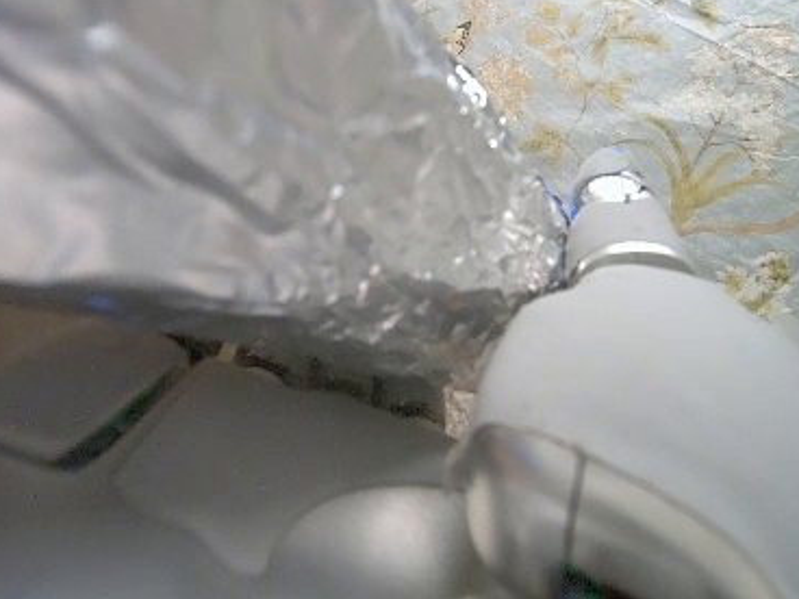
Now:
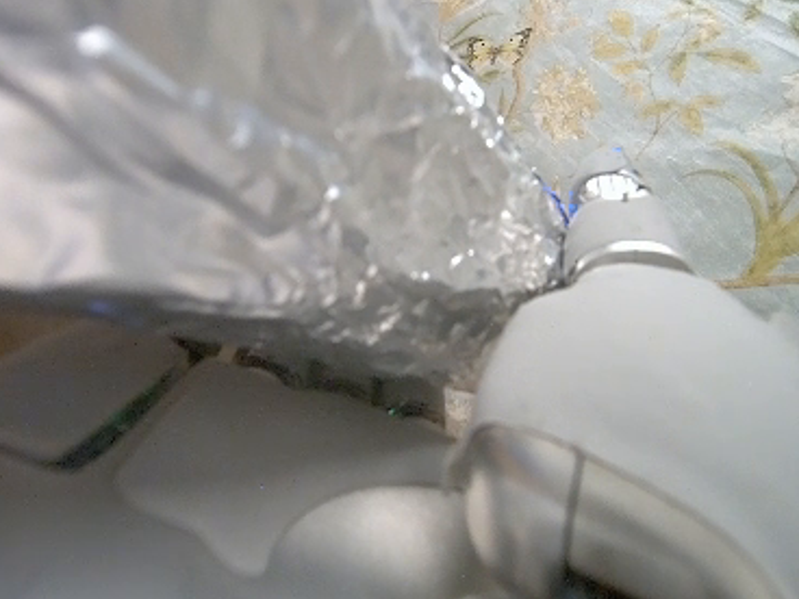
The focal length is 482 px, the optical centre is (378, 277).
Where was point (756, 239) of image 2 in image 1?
[673, 196]
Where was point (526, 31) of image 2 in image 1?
[466, 24]
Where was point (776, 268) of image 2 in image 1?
[690, 219]
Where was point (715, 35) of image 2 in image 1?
[630, 20]
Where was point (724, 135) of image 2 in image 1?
[641, 108]
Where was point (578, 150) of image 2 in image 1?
[518, 130]
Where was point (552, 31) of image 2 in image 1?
[490, 23]
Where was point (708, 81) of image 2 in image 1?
[626, 61]
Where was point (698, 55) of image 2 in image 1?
[616, 38]
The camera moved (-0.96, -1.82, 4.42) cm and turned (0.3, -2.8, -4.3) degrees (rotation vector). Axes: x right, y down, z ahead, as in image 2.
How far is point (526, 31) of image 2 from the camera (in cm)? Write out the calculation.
Same point in image 1: (466, 24)
Lens distortion: small, but non-square pixels can throw off triangulation
Estimated depth ≈ 60.2 cm
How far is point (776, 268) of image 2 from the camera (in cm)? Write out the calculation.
Same point in image 1: (690, 219)
Lens distortion: small
Corrected for the turn = (690, 219) rotated by (-0.3, 2.8, 4.3) degrees = (728, 245)
Disparity in x = 728 - 776 = -48 px
Pixels from centre = 728 - 378 = 350 px
Depth = (focal length × move right - pixels from centre × move ahead) / disparity = (482 × (-0.96) - 350 × 4.42) / (-48) = (-462.72 - 1547) / (-48) = -2009.72 / (-48) = 41.9 cm
